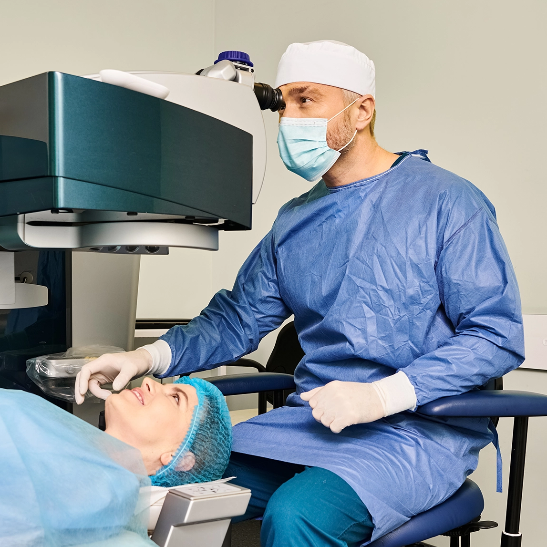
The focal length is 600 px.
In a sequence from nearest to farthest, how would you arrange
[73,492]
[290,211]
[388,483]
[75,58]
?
[73,492] → [388,483] → [290,211] → [75,58]

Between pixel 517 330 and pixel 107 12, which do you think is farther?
pixel 107 12

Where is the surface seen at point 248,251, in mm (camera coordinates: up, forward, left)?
(101, 2774, 114)

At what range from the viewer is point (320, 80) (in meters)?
1.33

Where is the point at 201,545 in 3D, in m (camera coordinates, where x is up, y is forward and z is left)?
(-0.34, 0.74, 0.09)

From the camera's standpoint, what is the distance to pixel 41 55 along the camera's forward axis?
2435 mm

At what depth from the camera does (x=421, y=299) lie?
118cm

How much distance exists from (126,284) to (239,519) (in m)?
0.69

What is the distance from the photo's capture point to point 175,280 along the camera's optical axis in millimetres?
2893

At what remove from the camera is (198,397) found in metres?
1.13

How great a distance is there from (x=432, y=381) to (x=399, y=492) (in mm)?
197

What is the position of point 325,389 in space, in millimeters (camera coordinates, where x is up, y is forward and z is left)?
(-203, 1050, -91)

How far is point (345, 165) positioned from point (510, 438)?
1.06 m

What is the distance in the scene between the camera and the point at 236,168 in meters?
0.94

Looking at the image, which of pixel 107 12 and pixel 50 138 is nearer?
pixel 50 138

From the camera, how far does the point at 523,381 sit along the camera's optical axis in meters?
1.82

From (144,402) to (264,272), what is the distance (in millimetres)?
474

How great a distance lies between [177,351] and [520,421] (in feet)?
2.29

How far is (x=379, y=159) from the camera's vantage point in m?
1.36

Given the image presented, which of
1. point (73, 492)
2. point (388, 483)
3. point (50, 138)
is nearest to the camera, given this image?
point (73, 492)

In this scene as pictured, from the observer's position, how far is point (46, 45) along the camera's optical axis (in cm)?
245

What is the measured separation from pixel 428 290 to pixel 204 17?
2.31 meters
